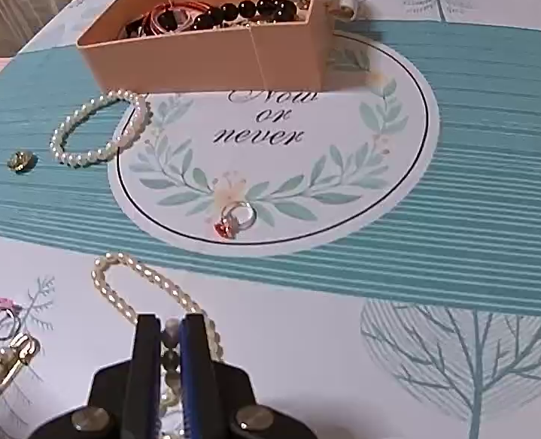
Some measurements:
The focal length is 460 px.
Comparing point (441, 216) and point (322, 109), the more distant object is point (322, 109).
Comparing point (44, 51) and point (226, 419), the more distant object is point (44, 51).
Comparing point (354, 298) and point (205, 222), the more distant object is point (205, 222).
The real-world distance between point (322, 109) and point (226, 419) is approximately 21.5 centimeters.
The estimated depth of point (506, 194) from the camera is 20.7 centimeters.
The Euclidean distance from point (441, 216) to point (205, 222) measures 11.5 centimeters.
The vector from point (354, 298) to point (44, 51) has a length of 40.8 centimeters.
